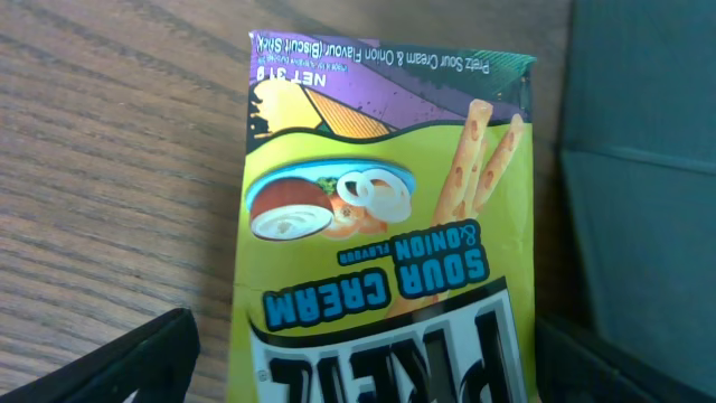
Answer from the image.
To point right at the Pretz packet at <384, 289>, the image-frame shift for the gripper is up.
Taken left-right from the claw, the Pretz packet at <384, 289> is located 0.6 cm to the right.
